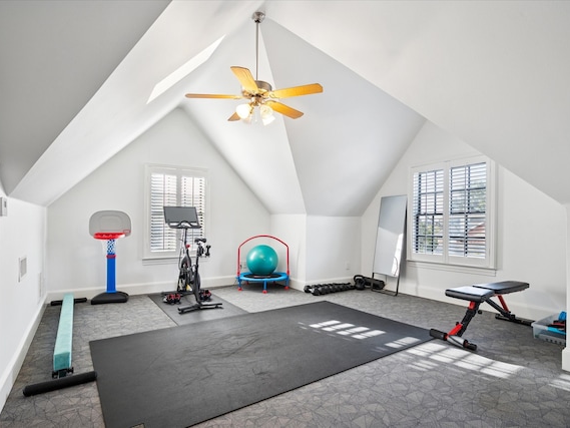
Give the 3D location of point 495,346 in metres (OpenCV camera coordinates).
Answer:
(2.27, 1.43, 3.70)

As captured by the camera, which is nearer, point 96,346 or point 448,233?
point 96,346

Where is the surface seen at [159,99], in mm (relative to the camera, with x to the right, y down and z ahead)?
(-1414, -1288, 3791)

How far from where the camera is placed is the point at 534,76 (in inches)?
90.4

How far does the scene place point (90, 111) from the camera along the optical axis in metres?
2.15

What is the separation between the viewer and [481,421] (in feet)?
7.60

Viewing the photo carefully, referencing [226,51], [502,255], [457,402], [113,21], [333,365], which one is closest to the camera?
[113,21]

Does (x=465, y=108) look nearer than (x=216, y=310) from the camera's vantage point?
Yes

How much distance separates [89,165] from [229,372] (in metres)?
3.38

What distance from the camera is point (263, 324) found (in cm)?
441

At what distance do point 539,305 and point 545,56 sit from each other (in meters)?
3.79

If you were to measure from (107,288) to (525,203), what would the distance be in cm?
650

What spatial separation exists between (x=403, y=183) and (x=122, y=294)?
5392 mm

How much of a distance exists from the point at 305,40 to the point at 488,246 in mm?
3991

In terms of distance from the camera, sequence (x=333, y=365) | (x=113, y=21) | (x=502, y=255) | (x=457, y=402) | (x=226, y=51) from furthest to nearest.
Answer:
(x=502, y=255) → (x=226, y=51) → (x=333, y=365) → (x=457, y=402) → (x=113, y=21)

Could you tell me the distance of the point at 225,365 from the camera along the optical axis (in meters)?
3.14

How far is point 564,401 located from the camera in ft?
8.47

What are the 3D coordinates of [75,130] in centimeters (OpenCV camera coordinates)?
(-144, -57, 230)

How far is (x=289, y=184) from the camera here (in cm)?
616

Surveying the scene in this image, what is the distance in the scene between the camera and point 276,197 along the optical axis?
6.90m

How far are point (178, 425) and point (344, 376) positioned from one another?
143 cm

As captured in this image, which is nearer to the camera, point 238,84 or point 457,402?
point 457,402

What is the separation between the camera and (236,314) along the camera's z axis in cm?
488
